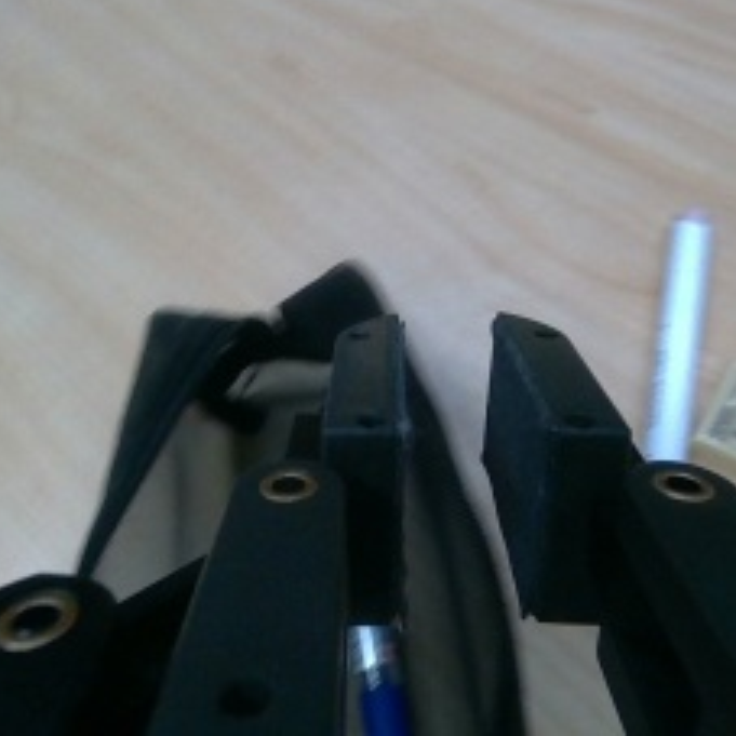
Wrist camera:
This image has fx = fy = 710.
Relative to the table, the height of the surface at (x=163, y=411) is 7 cm.
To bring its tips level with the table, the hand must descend 11 cm.
